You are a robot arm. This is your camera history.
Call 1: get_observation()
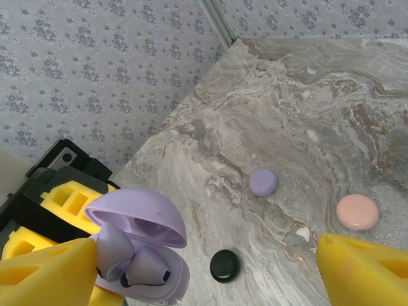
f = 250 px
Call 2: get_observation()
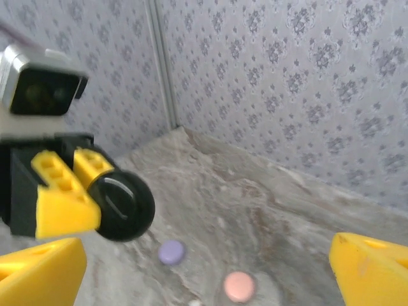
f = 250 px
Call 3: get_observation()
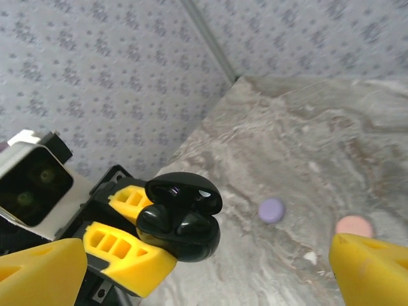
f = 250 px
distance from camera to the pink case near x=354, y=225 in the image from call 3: 37.5 centimetres
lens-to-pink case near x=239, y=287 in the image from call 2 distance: 40.4 centimetres
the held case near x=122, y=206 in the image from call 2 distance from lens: 15.6 centimetres
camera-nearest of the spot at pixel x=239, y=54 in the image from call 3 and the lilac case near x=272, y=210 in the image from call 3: The lilac case near x=272, y=210 in the image from call 3
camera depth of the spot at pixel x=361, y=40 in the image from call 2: 45.5 centimetres
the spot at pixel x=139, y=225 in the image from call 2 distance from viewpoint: 15.6 centimetres
